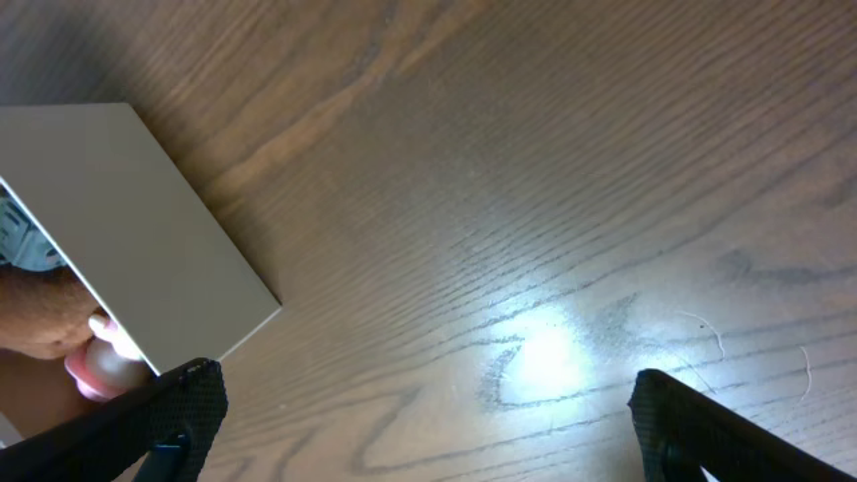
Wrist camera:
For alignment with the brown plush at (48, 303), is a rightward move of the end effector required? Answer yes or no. no
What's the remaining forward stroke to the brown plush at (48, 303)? 0.179 metres
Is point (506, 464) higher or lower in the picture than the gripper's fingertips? lower
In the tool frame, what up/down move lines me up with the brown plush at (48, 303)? down by 0.093 metres
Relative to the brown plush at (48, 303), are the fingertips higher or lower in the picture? lower
